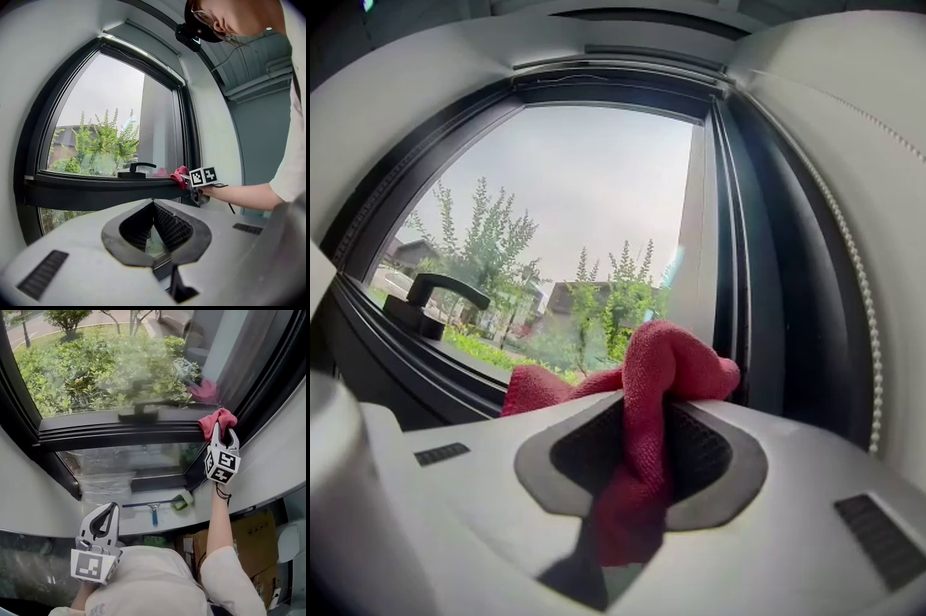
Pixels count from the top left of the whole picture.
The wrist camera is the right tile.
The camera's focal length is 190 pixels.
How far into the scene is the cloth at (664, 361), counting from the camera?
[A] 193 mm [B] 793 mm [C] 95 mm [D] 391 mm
[C]
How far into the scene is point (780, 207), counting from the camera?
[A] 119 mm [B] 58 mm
[A]
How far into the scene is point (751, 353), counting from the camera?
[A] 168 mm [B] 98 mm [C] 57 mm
[B]
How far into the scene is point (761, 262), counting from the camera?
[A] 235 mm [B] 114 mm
[B]
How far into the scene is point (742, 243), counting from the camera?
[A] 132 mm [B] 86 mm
[A]
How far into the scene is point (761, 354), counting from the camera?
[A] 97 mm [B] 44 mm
[A]
